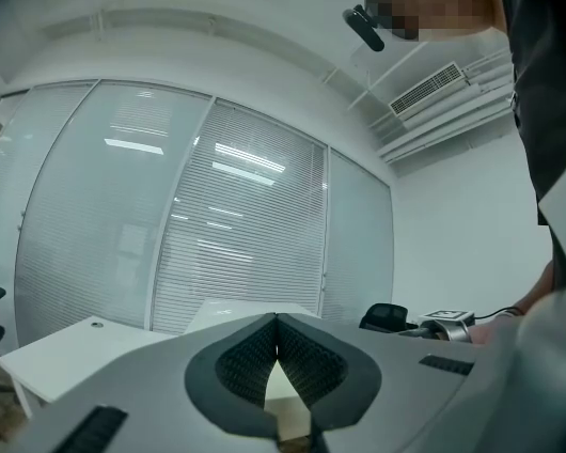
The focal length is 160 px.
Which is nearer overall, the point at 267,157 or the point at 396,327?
the point at 396,327

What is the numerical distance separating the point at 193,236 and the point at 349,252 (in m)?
1.130

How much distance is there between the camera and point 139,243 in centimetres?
64.4

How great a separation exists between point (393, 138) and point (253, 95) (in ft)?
6.342

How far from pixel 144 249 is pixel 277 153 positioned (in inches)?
40.87

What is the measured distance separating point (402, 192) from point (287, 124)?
164.6 centimetres

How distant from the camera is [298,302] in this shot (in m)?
0.970

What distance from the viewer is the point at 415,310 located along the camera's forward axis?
4.094 ft

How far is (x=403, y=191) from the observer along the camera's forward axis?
71.12 inches

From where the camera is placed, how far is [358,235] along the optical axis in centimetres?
134.1

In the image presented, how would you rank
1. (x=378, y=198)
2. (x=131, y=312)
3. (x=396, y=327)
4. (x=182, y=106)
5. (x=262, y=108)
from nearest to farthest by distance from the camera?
(x=131, y=312) < (x=396, y=327) < (x=182, y=106) < (x=262, y=108) < (x=378, y=198)

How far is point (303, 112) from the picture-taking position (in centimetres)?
135.7

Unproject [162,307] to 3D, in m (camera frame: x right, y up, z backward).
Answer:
(-0.607, -0.405, -0.635)

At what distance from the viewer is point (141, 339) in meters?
0.469

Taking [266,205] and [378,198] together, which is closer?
[266,205]

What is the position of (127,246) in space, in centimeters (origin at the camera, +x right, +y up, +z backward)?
(-78.5, -8.9, -61.1)

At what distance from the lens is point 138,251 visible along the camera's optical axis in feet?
2.081

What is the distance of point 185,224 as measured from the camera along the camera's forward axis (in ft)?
2.529

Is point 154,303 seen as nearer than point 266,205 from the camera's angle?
Yes

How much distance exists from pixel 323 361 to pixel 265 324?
0.040m

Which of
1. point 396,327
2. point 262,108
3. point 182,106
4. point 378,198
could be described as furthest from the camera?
point 378,198

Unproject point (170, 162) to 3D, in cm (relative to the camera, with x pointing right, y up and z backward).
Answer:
(-64.3, 37.8, -78.2)

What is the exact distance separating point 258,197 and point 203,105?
0.809m
